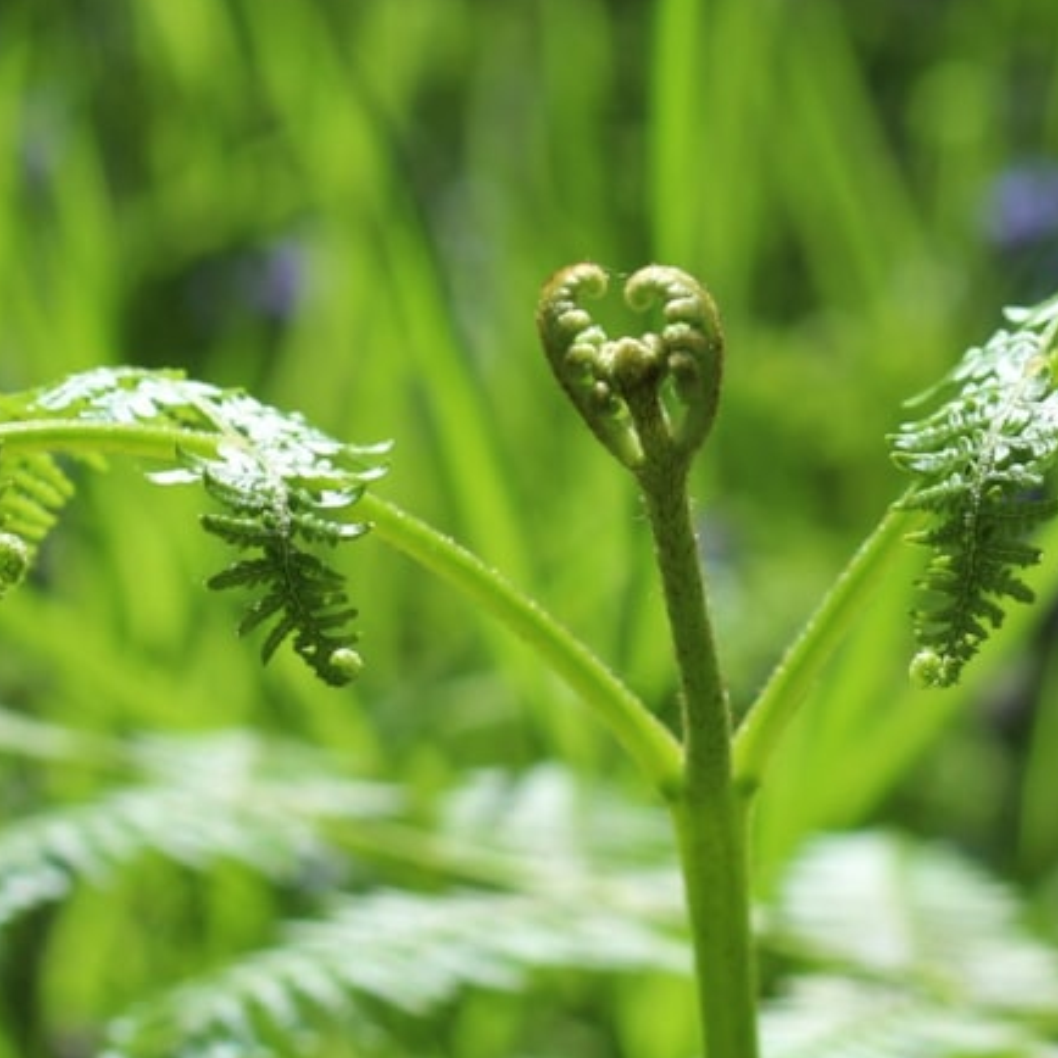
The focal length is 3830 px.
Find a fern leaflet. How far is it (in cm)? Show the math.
Pixel: (983, 493)
Edges: (937, 686), (1022, 332)
Size in the image = √((1022 - 937)² + (686 - 332)²) = 364 px
True size ≈ 4.5 cm
Depth = focal length · true size / size in the image = 3830 · 4.5 / 364 = 47.3 cm
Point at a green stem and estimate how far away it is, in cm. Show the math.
Pixel: (532, 635)
Edges: (364, 496), (681, 766)
Size in the image = √((681 - 364)² + (766 - 496)²) = 416 px
True size ≈ 5.5 cm
Depth = focal length · true size / size in the image = 3830 · 5.5 / 416 = 50.6 cm
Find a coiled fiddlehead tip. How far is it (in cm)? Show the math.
Pixel: (637, 366)
Edges: (569, 266), (698, 447)
Size in the image = √((698 - 569)² + (447 - 266)²) = 222 px
True size ≈ 2.8 cm
Depth = focal length · true size / size in the image = 3830 · 2.8 / 222 = 48.3 cm
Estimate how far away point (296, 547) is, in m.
0.465
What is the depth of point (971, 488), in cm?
46.5
